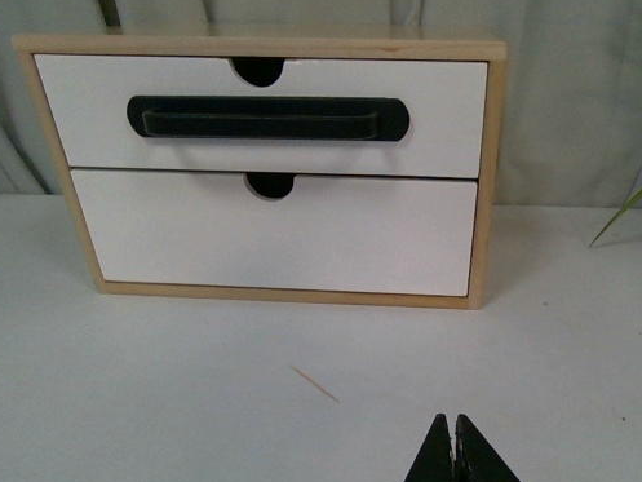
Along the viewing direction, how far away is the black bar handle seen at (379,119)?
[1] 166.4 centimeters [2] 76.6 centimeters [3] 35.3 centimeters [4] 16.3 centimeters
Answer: 3
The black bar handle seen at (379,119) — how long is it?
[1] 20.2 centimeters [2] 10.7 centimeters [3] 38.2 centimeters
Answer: 1
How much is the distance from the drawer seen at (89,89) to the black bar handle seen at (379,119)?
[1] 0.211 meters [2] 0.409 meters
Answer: 1
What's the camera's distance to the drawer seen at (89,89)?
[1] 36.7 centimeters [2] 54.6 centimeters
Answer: 1
